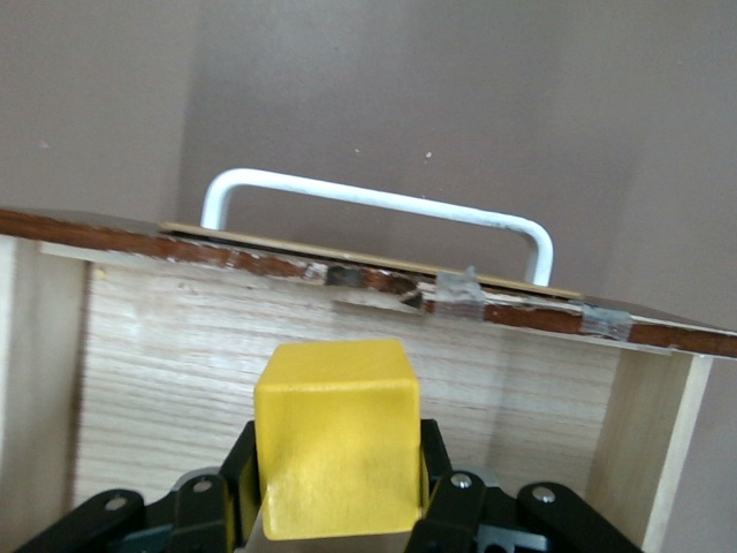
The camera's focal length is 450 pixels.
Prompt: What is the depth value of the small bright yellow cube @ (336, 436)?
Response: 13.6 cm.

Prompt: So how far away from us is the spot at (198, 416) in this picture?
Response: 24.1 cm.

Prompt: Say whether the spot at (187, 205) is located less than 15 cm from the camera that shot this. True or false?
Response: False.

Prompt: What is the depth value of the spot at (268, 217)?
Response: 34.5 cm.

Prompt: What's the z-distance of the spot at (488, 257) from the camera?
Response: 35.3 cm.

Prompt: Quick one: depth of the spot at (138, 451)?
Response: 24.2 cm.

